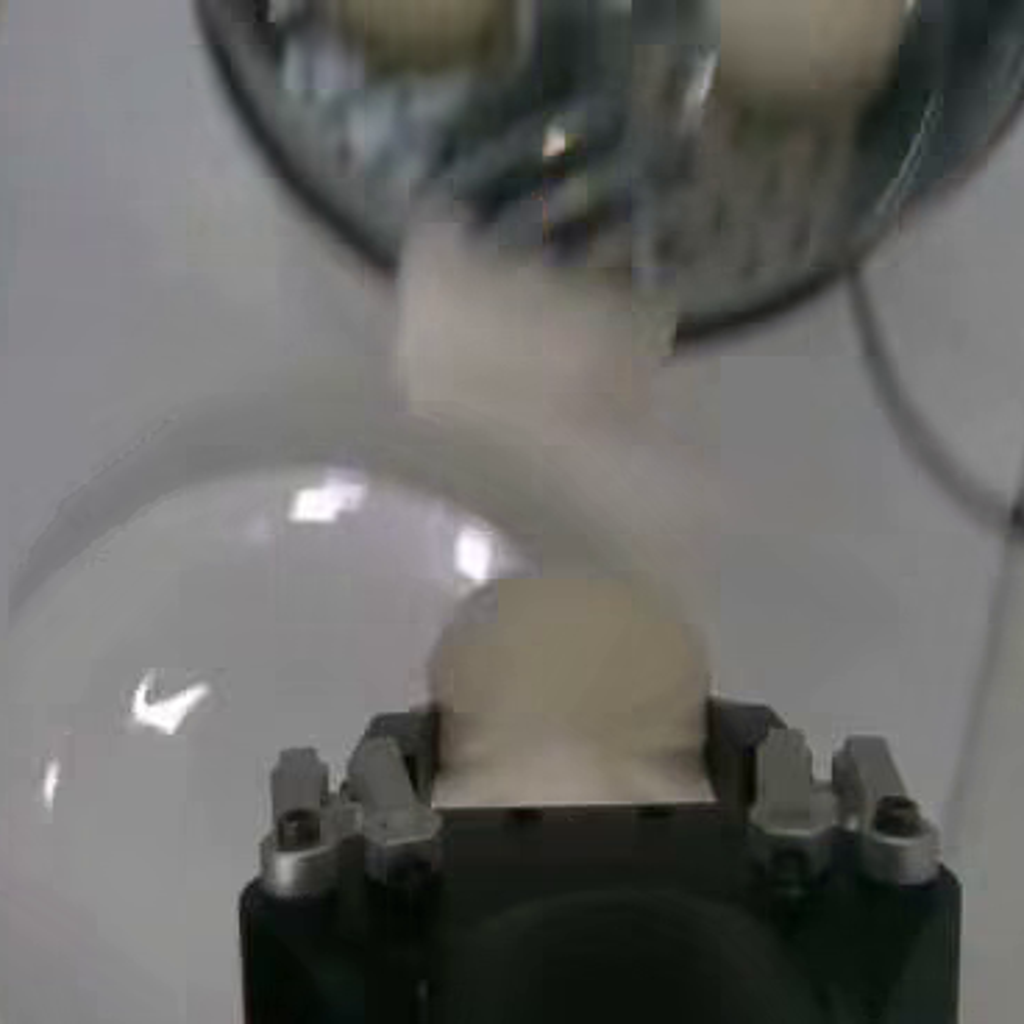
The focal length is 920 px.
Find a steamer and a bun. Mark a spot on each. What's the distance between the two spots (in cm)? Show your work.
Steamer: pixel (627, 140), depth ≈ 34.4 cm
Bun: pixel (569, 688), depth ≈ 21.7 cm
Offset across the image ≈ 18.5 cm
Depth offset = 34.4 - 21.7 = 12.7 cm
Total distance = √(offset across the image² + depth offset²) = √(18.5² + 12.7²) = 22.4 cm
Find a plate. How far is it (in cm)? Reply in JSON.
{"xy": [185, 752], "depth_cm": 44.0}
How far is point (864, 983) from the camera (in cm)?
12.9
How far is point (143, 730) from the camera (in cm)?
43.7
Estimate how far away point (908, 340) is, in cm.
51.7
